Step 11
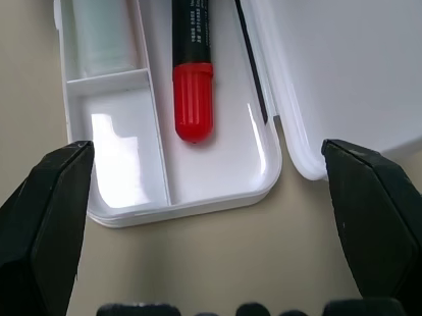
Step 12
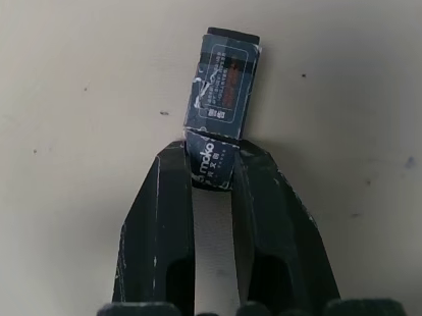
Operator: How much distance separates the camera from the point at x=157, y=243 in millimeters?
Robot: 78 millimeters, roughly.
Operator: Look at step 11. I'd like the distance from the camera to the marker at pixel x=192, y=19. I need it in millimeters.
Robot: Roughly 175 millimeters.
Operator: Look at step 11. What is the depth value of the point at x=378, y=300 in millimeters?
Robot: The point at x=378, y=300 sits about 66 millimeters away.
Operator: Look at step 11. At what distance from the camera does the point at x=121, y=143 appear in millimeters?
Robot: The depth is 172 millimeters.
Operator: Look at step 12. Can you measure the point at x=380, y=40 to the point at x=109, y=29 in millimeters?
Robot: Roughly 80 millimeters.
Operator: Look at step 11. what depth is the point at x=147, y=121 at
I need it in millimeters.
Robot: Close to 175 millimeters.
